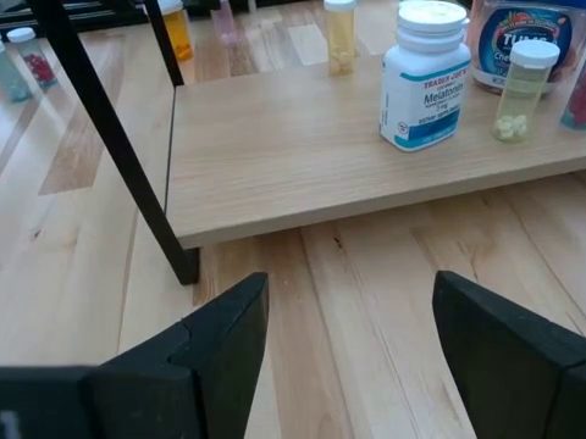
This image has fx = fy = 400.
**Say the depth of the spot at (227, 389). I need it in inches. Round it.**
The camera is 3 inches from the spot at (227, 389).

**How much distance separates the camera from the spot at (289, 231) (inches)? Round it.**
The camera is 12 inches from the spot at (289, 231).

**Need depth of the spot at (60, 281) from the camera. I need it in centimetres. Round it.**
About 28 centimetres.

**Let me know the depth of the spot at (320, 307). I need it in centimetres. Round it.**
I'd say 25 centimetres.

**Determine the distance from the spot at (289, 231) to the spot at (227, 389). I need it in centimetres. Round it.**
Straight line: 22 centimetres.

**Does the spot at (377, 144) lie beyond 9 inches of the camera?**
yes

